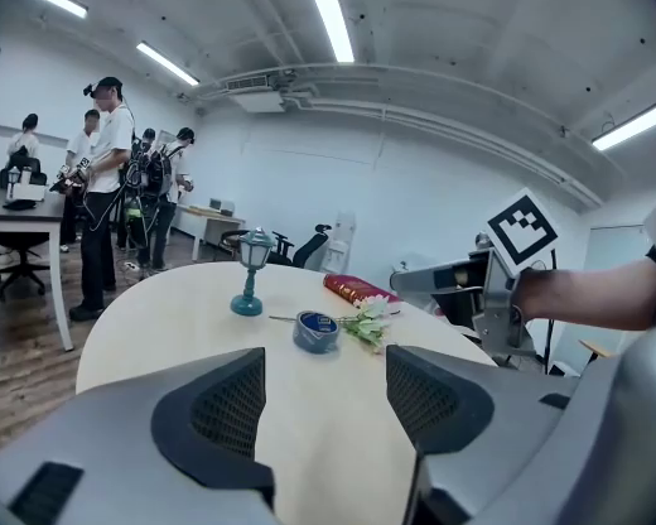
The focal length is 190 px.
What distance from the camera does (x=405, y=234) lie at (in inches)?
107.22

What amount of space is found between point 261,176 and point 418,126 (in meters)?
2.760

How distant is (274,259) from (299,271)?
5.282 ft

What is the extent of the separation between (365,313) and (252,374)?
39.6 cm

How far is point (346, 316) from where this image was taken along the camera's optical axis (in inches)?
21.77

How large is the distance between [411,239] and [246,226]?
2.901 meters

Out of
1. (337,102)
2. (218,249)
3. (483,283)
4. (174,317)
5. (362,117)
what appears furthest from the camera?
(218,249)

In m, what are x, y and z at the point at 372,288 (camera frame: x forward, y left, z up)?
(0.758, -0.181, -0.105)

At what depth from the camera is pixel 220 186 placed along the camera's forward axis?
3.558m

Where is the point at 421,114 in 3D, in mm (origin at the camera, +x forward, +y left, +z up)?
(2002, -1249, 1969)

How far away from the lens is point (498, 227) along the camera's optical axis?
14.5cm

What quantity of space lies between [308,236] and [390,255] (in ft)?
4.397

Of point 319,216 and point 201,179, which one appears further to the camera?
point 201,179

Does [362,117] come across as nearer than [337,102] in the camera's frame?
No

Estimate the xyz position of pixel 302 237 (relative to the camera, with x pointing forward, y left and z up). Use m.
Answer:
(3.141, 0.430, 0.410)

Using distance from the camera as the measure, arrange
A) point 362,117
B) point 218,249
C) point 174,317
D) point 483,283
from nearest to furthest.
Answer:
point 483,283, point 174,317, point 362,117, point 218,249

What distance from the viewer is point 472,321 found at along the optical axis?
7.19 inches

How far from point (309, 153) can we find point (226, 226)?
2.114 metres

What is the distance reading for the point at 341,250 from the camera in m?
2.767

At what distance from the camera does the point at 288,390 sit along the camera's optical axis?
0.786ft

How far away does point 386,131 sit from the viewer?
269.0cm

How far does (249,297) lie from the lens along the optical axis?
1.356ft

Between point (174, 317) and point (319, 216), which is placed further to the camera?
point (319, 216)
